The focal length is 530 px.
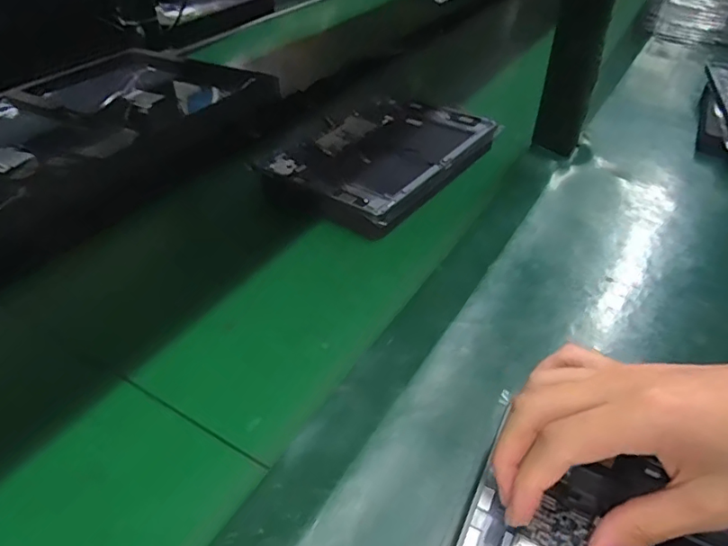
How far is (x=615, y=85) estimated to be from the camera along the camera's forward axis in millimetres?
765

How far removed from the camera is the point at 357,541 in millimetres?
281

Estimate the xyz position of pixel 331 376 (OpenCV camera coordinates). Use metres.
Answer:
(-0.023, 0.072, 0.370)

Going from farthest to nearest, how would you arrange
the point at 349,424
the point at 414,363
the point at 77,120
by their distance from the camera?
the point at 77,120 > the point at 414,363 > the point at 349,424

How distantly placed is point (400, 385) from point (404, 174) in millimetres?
276

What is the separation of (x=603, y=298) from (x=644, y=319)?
35 millimetres

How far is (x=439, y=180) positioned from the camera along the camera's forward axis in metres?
0.556

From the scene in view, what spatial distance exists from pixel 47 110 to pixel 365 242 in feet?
1.561

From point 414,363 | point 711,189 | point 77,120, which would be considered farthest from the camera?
point 77,120

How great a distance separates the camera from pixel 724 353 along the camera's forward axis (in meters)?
0.399

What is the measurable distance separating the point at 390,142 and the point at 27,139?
1.400ft

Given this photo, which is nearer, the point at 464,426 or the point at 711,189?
the point at 464,426

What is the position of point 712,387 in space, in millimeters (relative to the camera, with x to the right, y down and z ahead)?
(155, 51, 239)

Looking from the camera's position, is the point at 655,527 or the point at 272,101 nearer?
the point at 655,527

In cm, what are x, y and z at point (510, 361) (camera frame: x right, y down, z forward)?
(10.8, 6.5, 39.3)

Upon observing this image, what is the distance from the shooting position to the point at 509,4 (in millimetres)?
1107

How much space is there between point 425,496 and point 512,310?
0.591 ft

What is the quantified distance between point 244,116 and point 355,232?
25.7 centimetres

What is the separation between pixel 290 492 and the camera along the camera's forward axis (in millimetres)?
300

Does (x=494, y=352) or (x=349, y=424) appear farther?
(x=494, y=352)

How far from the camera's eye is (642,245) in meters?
0.494

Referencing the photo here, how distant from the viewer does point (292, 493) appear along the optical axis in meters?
0.300

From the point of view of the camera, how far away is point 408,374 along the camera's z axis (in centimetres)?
36.9
